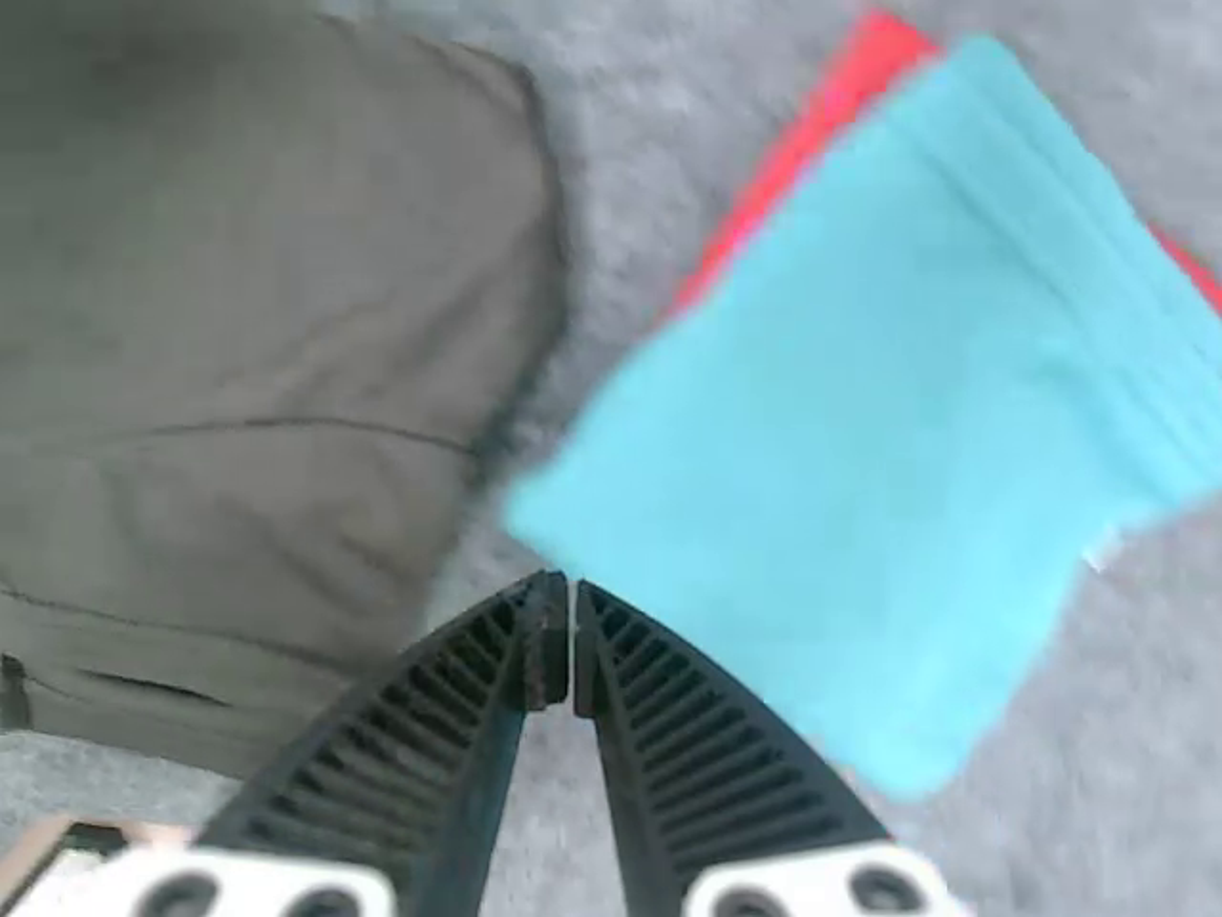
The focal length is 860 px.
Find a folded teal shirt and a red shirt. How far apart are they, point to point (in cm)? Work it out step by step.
Folded teal shirt: at (900, 419), depth ≈ 22.3 cm
Red shirt: at (841, 96), depth ≈ 22.9 cm
Difference across the image ≈ 8.7 cm
Depth difference = 22.9 - 22.3 = 0.6 cm
Distance = √(difference across the image² + depth difference²) = √(8.7² + 0.6²) = 8.7 cm
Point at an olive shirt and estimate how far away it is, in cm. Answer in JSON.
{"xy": [228, 287], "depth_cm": 23.2}
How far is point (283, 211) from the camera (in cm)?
22.9
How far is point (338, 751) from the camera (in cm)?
9.0
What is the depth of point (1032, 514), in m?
0.23
